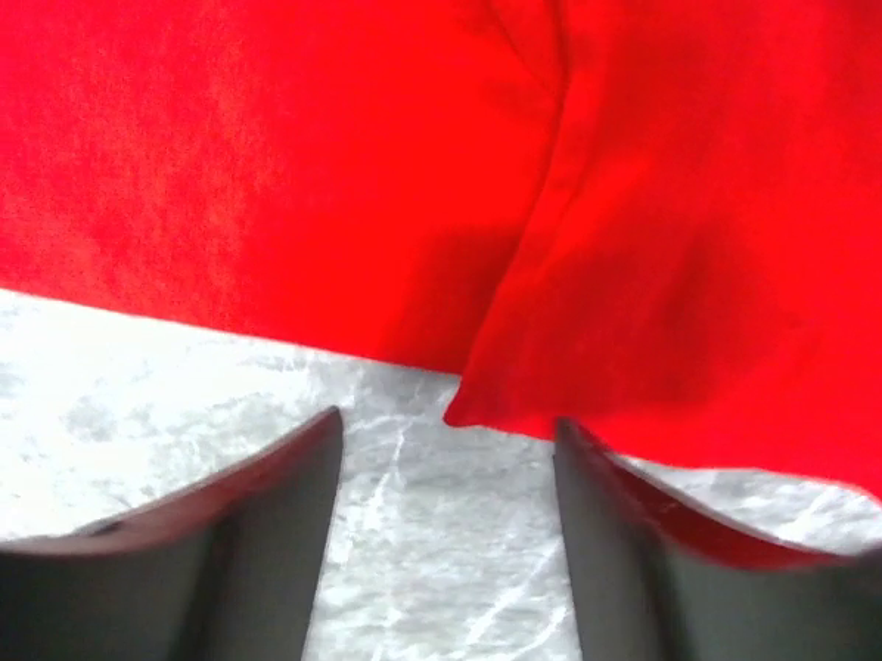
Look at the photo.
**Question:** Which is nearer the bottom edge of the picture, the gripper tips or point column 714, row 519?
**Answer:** Point column 714, row 519

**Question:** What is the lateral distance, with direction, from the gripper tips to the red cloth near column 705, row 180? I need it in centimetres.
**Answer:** Right: 6.3 centimetres

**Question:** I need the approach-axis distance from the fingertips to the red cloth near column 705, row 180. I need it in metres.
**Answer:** About 0.043 metres

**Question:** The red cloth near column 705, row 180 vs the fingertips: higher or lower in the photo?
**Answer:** Higher

